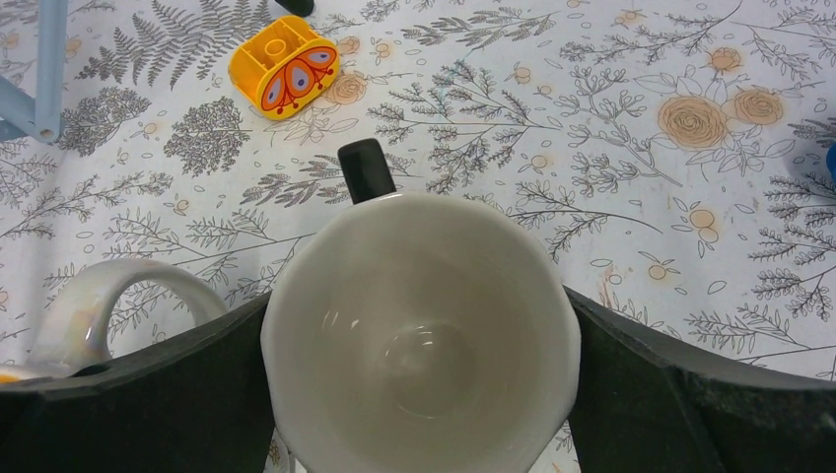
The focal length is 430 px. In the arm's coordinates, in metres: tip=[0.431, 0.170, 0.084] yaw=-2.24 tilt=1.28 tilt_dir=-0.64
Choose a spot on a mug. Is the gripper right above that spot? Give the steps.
Mug: pixel (422, 332)
Spot straight below the gripper: (419, 293)
Gap right in the image: about 0.001 m
Gap up in the image: about -0.014 m
Image right, in the arm's axes = (cos(yaw), sin(yaw)) = (cos(-2.24), sin(-2.24)) = (-0.620, -0.784)
Image up, in the arm's axes = (-sin(yaw), cos(yaw)) = (0.784, -0.620)
Move = gap right * image right + gap up * image up = 0.001 * (-0.620, -0.784) + (-0.014) * (0.784, -0.620) = (-0.012, 0.008) m
Goal = tip + move = (0.431, 0.170) + (-0.012, 0.008) = (0.419, 0.178) m
Length of the move = sqrt((-0.012)^2 + 0.008^2) = 0.014 m
Lined up (within 0.02 m)? 0.014 < 0.02, so yes
